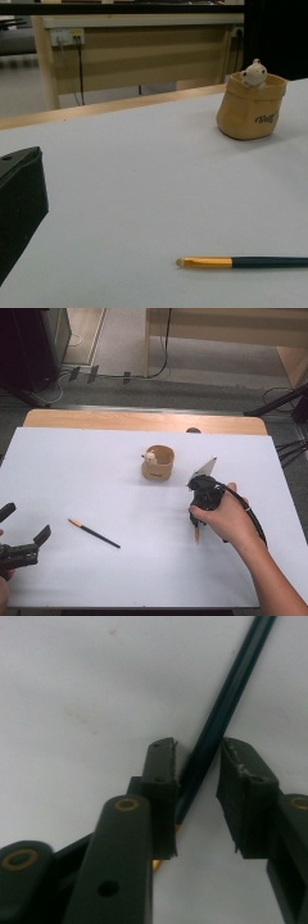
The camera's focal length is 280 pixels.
How far is the dark-handled brush @ (230, 693) from me, looking through this camera (centimeters)? No need to be exact.
9
Distance of the point at (70, 719) from camera < 7 centimeters? (Y/N)
N
I'd like the distance from the camera to the point at (133, 679). Answer in centimeters. No need to be exact.
10
which one is more distant the point at (211, 630) or the point at (49, 823)
point at (49, 823)
What is the distance between the camera and the point at (151, 765) (centimeters)? No need to be exact.
8
What depth does the camera see the point at (229, 687) at (centimeters)? No need to be exact.
9
